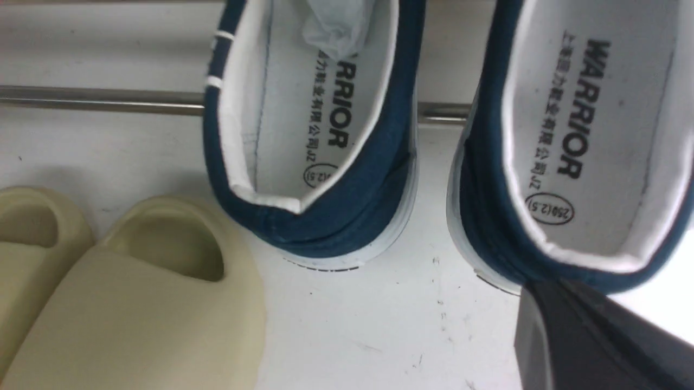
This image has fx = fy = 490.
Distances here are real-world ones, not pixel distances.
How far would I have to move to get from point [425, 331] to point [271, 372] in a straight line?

distance from point [425, 331] to point [271, 372] is roughly 9.2 centimetres

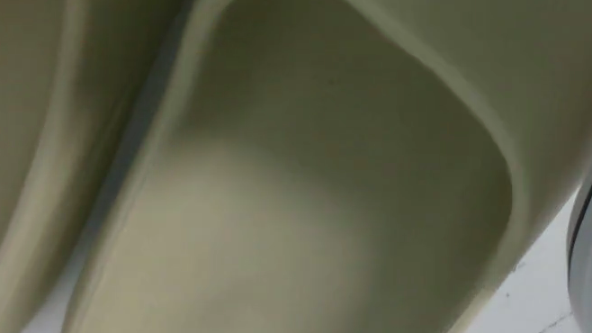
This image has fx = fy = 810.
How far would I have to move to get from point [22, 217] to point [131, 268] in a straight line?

distance from point [22, 217] to point [131, 268] is roughly 3.1 centimetres

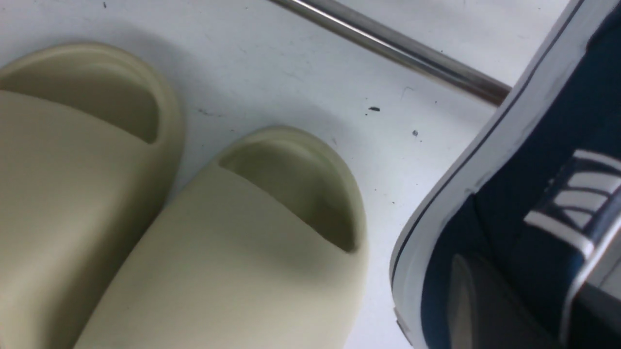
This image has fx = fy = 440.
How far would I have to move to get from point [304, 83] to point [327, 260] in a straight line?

distance from point [304, 83] to point [327, 260] is roughly 10.6 centimetres

